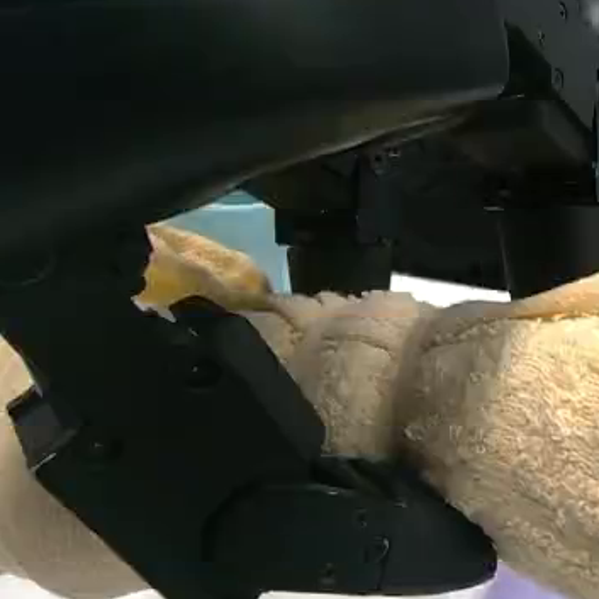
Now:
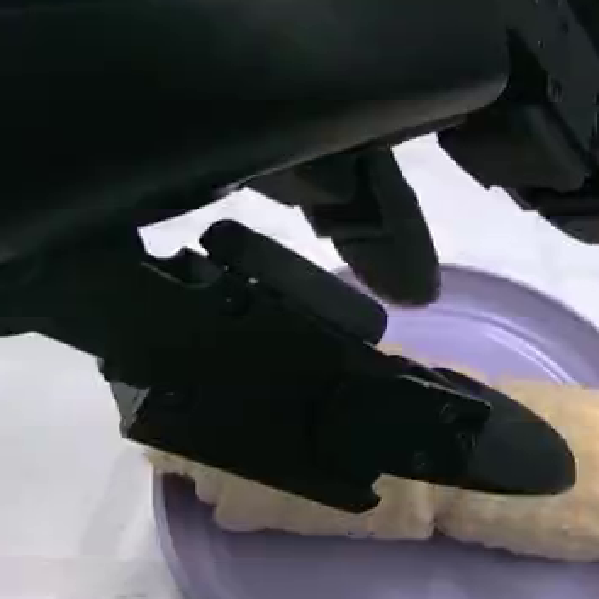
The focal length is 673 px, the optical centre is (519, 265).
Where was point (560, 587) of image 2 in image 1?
out of view
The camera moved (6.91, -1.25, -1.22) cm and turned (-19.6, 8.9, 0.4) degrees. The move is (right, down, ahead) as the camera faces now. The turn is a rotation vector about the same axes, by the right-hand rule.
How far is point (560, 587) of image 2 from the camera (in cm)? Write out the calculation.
Same point in image 1: out of view, so can't triangulate
Depth ≈ 23.7 cm
